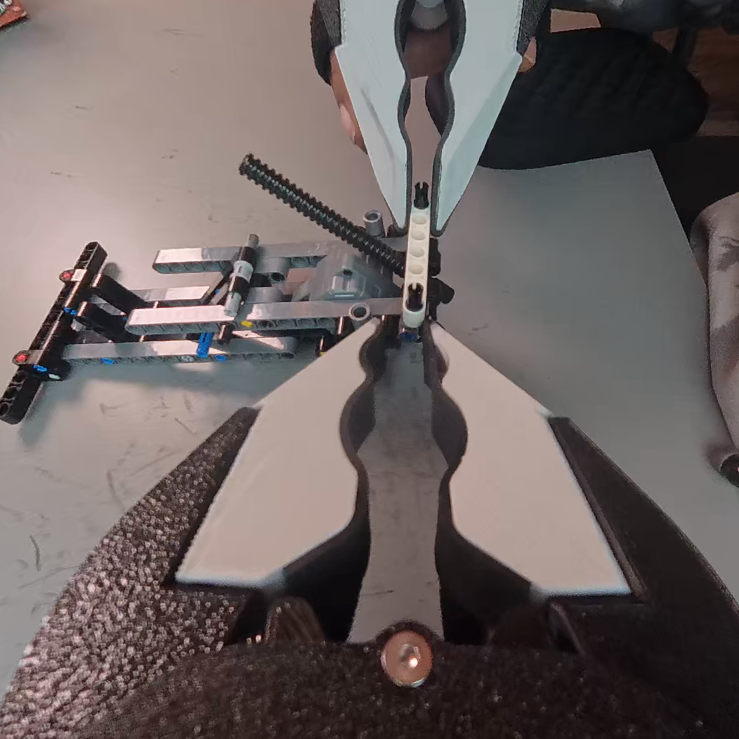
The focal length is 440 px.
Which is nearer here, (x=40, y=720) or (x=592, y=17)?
(x=40, y=720)

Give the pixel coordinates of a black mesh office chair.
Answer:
[590,96]

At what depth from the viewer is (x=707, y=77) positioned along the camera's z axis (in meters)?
1.491

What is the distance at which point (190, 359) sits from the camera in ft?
0.663

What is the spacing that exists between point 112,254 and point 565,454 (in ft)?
0.882

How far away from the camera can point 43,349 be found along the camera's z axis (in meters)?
0.211

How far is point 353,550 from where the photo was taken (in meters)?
0.072

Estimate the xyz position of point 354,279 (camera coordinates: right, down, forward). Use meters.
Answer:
(-0.005, -0.034, 0.170)

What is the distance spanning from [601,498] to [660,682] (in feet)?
0.093

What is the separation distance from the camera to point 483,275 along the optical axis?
237 millimetres

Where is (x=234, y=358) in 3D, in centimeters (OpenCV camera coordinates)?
(-6.5, -0.5, 22.1)

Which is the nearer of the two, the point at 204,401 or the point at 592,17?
the point at 204,401

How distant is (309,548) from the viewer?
69 mm

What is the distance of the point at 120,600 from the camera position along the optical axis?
2.51 inches

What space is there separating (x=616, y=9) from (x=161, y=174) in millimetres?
315

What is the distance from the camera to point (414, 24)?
19.2 centimetres

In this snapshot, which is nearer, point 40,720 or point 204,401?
point 40,720

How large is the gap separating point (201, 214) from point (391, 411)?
17.4cm
